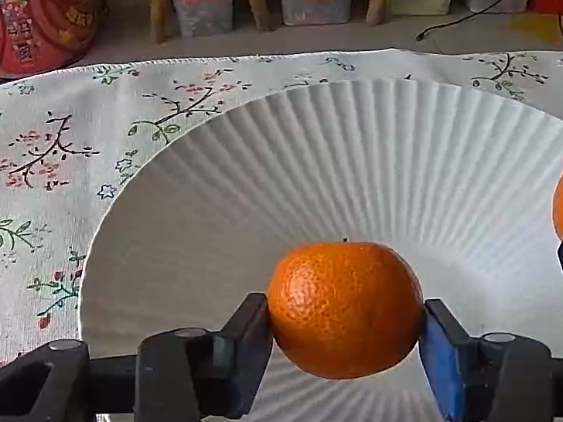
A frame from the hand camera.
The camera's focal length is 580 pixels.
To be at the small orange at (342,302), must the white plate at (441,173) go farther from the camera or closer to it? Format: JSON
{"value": "closer"}
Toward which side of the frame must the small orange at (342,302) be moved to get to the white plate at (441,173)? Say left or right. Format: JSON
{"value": "right"}
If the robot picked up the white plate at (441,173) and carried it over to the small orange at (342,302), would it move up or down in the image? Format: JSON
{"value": "down"}
